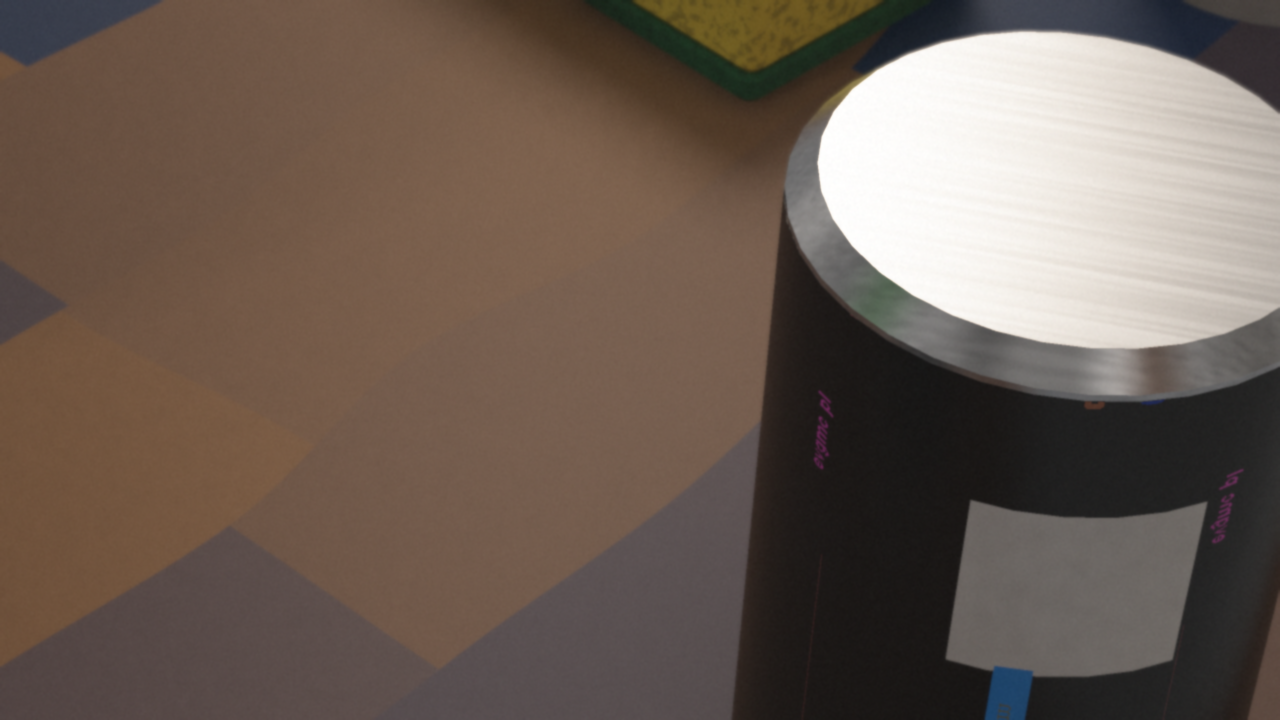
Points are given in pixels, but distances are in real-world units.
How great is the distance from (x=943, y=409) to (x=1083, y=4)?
260mm

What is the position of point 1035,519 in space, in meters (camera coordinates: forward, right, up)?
(0.409, 0.049, -0.020)

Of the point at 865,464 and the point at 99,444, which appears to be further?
the point at 99,444

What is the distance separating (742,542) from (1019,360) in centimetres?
13.6

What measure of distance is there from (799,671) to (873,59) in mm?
207

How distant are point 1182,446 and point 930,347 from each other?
0.03m

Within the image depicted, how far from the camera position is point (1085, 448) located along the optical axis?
15.77 inches

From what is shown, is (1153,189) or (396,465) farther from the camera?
(396,465)

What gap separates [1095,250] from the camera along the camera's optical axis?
1.344 feet

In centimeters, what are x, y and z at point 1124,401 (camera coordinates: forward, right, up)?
(39.6, 5.8, -0.5)

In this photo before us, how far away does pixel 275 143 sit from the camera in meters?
0.60

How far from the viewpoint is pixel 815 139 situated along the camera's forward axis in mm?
426

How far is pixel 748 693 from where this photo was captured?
0.47 metres

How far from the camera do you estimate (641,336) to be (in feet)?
1.85

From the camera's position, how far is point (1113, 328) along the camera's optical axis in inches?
15.68

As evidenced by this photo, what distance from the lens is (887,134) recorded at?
42.6cm

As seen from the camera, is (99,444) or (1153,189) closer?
(1153,189)

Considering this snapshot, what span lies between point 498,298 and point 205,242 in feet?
0.17

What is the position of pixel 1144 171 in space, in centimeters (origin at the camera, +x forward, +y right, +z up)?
(42.3, 6.5, 2.4)

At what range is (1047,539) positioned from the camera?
411 mm

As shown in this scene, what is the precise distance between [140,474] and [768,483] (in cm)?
13.1
